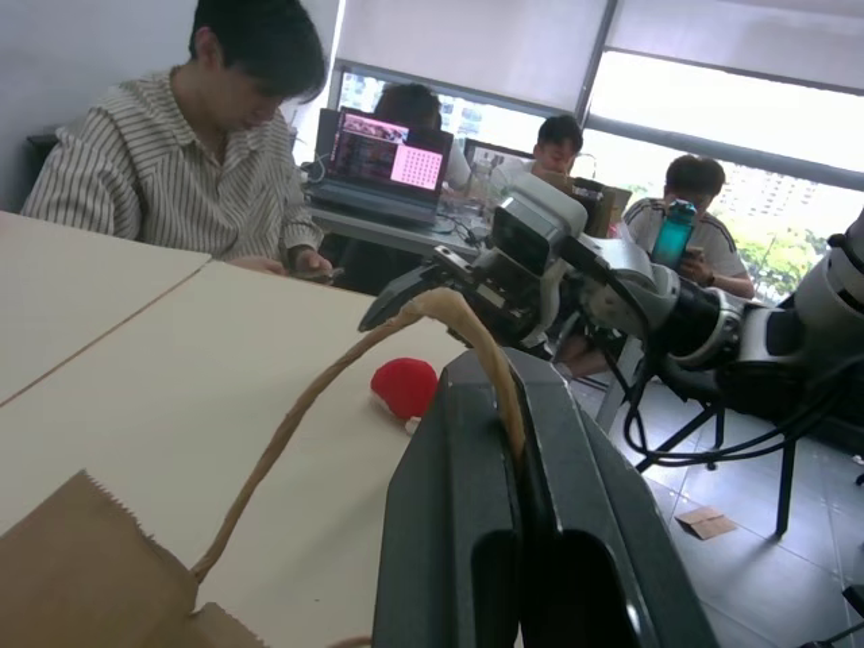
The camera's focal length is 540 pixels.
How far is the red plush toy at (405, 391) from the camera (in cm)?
49.6
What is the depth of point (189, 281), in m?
0.73
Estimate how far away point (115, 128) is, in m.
0.83
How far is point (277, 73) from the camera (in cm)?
83.3
